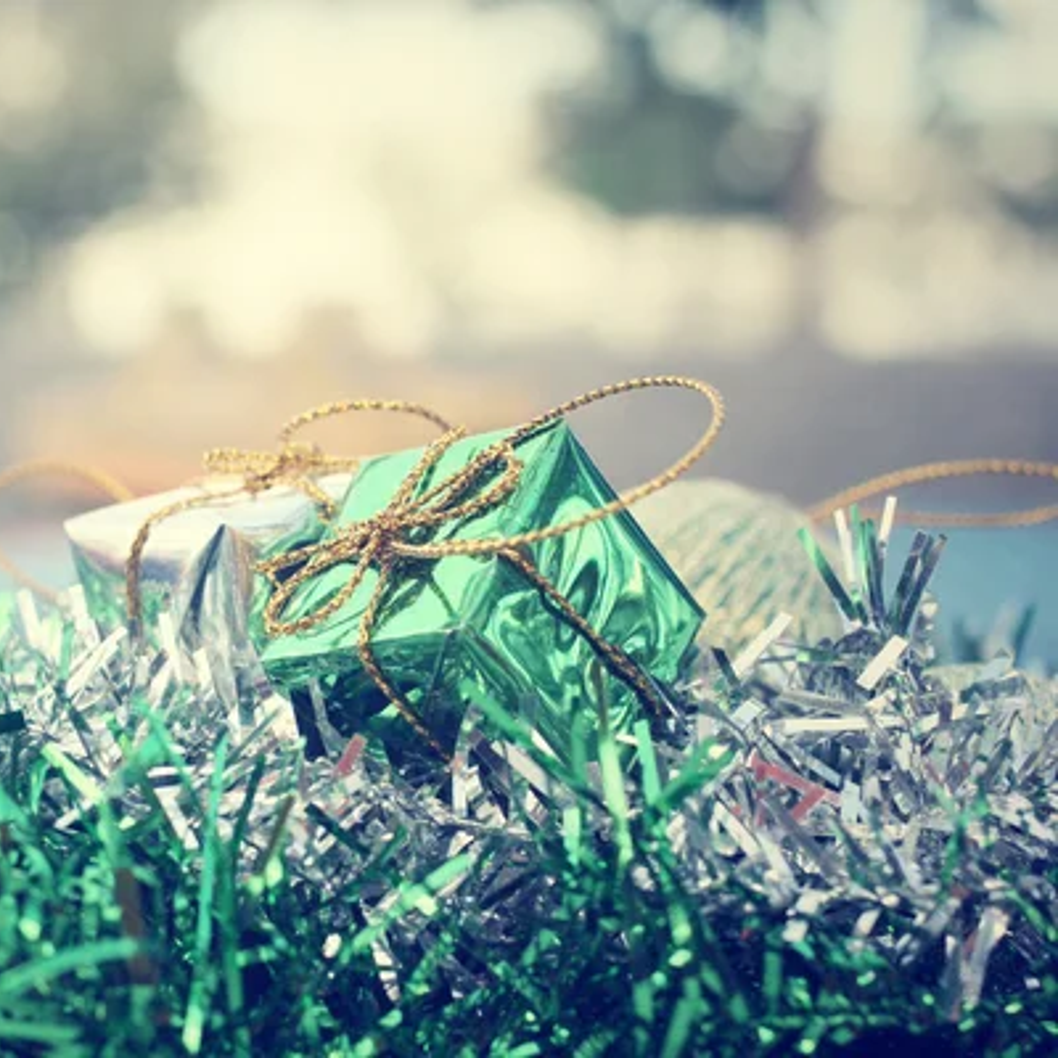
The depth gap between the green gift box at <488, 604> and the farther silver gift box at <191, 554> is one inch.
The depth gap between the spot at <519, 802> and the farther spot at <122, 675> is one inch.
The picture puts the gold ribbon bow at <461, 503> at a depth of six inches.
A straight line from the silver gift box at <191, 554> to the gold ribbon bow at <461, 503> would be one inch long.
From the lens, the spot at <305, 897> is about six inches away.
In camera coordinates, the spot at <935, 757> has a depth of six inches.
